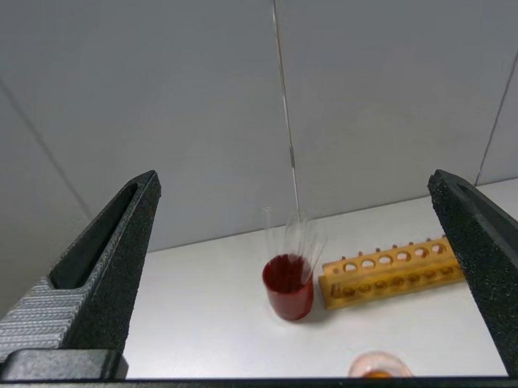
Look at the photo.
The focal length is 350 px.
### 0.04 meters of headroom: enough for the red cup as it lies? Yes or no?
No

